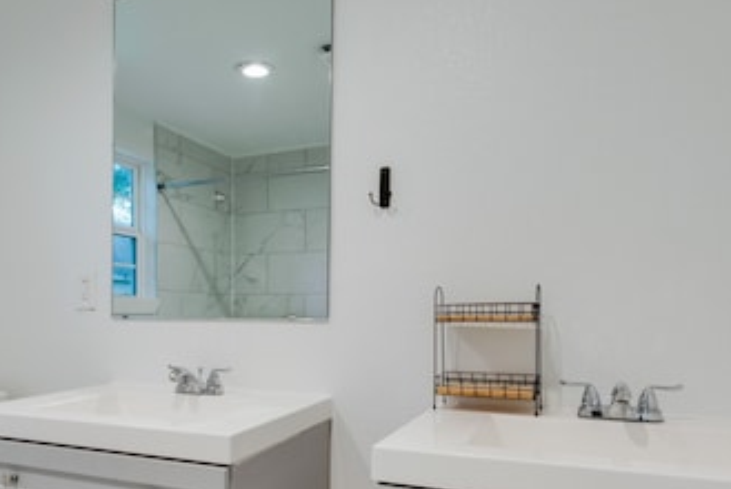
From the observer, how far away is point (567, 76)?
1.40 m

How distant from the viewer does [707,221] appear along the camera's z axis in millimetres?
1262

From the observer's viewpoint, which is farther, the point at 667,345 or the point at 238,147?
the point at 238,147

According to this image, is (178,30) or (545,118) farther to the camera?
(178,30)

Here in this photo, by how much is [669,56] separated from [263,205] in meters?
1.04

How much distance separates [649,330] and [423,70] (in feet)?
2.73

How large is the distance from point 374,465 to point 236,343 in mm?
807

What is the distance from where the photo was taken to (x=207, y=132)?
68.6 inches

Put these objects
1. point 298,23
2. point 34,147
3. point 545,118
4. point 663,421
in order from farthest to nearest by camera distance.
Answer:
1. point 34,147
2. point 298,23
3. point 545,118
4. point 663,421

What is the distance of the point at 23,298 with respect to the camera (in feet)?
6.37

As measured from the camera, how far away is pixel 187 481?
3.46 feet

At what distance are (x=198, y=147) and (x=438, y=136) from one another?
0.74m

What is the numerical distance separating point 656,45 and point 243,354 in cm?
127

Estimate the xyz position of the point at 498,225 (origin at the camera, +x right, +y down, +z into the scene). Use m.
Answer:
(0.32, -0.04, 1.41)

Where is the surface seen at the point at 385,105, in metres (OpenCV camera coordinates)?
(0.04, -0.35, 1.54)

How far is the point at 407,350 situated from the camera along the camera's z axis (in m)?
1.43

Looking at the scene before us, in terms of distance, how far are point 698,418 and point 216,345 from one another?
1.23 m

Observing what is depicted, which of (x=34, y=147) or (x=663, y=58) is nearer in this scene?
(x=663, y=58)

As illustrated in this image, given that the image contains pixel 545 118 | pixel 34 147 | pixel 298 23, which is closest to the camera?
pixel 545 118

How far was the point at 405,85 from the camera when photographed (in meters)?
1.53

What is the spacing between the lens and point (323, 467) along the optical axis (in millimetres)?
1425

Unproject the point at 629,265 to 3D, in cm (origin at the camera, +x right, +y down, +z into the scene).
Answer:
(58, 6, 130)

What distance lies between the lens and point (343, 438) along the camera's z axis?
145 cm
